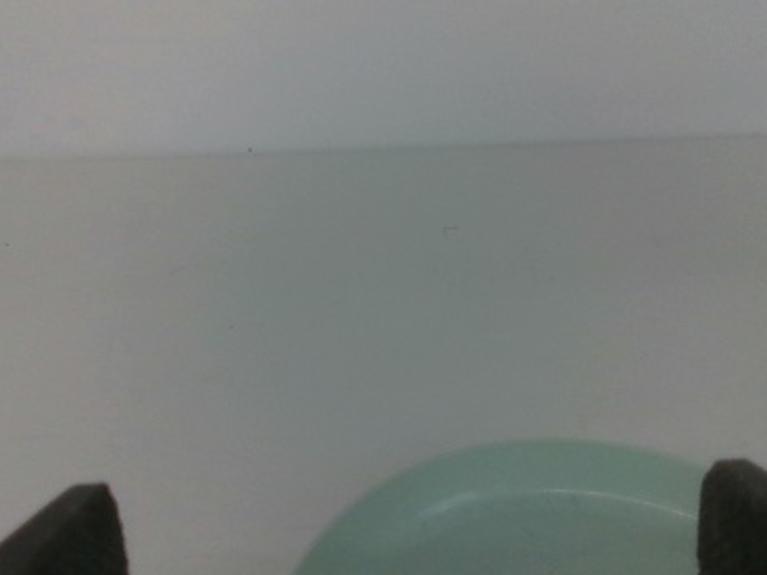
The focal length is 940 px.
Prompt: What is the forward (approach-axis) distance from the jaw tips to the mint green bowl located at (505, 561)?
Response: 160 mm or so.

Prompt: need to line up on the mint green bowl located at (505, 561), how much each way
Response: I'd say 35 mm to the right and 121 mm down.

